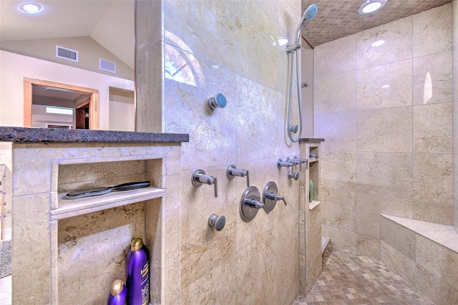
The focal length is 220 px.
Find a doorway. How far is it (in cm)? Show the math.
Position in the image: (57, 94)
Opposite edges: (23, 94), (98, 111)
Size in pixels = sqrt((98 - 23)**2 + (111 - 94)**2) = 77 px
Physical size ~ 83.1 cm
Distance from the camera = focal length * physical size / size in pixels = 220 * 83.1 / 77 = 237.4 cm
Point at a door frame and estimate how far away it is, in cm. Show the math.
Position in the image: (60, 86)
Opposite edges: (23, 94), (98, 105)
Size in pixels = sqrt((98 - 23)**2 + (105 - 94)**2) = 76 px
Physical size ~ 79.6 cm
Distance from the camera = focal length * physical size / size in pixels = 220 * 79.6 / 76 = 230.4 cm
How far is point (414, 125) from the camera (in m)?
2.516
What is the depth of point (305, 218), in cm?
215.5
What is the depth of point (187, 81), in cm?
118.7
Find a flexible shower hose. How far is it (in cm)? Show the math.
Position in the image: (291, 97)
Opposite edges: (294, 142), (295, 51)
Size in pixels = sqrt((295 - 294)**2 + (142 - 51)**2) = 91 px
Physical size ~ 81.4 cm
Distance from the camera = focal length * physical size / size in pixels = 220 * 81.4 / 91 = 196.8 cm
